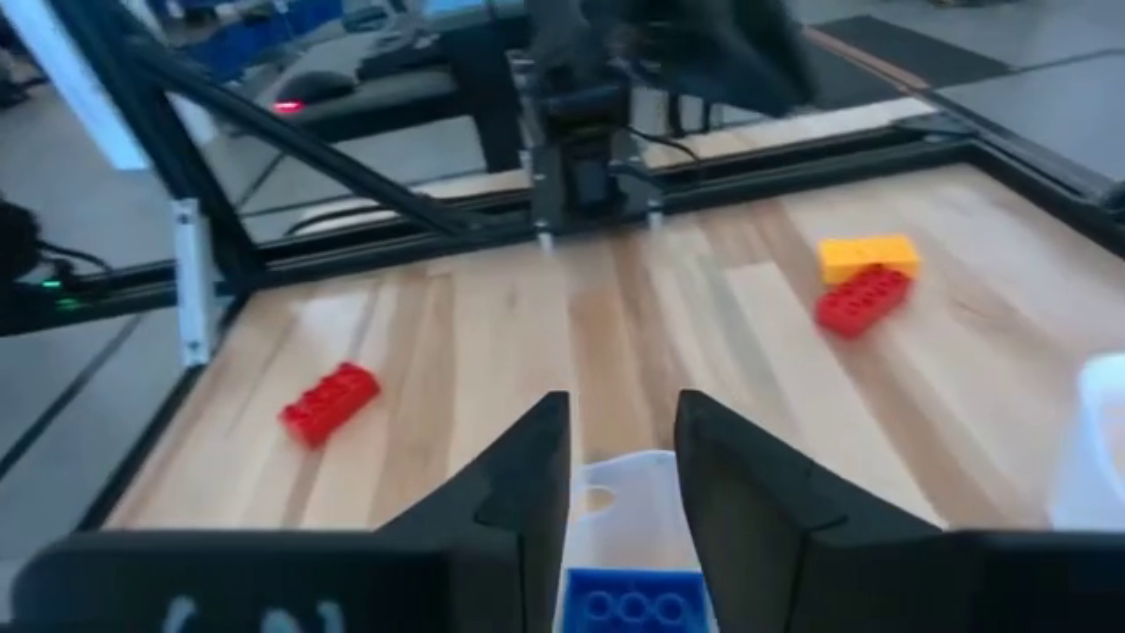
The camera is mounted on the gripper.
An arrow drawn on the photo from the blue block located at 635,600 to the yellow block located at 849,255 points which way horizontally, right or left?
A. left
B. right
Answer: B
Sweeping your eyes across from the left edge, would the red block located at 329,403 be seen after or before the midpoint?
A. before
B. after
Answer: A
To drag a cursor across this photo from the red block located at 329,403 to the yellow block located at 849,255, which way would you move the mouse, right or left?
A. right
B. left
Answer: A
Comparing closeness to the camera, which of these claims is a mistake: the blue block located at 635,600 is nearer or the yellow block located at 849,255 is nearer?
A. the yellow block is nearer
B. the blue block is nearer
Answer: A
